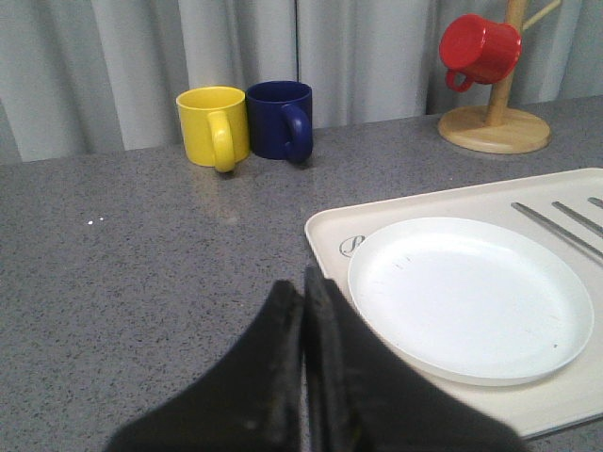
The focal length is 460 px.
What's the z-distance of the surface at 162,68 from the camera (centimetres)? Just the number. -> 63.7
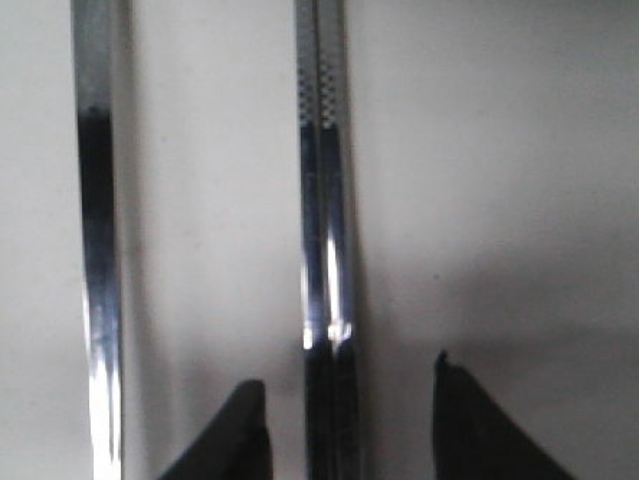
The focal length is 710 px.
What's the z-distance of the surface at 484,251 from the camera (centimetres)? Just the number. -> 12.9
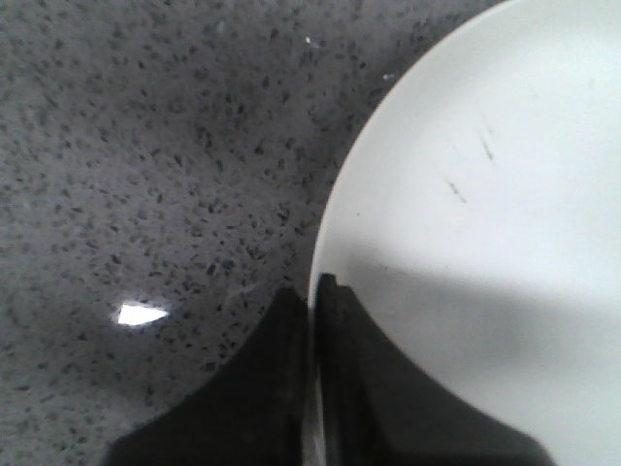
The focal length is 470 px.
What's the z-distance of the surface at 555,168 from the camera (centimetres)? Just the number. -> 14.7
